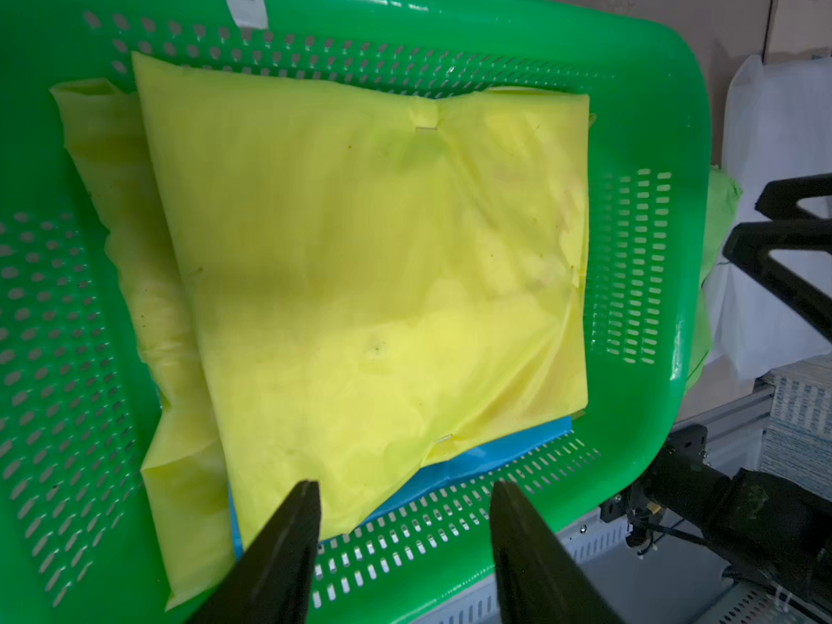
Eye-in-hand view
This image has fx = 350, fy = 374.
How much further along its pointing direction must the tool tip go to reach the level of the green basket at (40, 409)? 3.7cm
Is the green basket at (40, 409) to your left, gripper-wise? yes
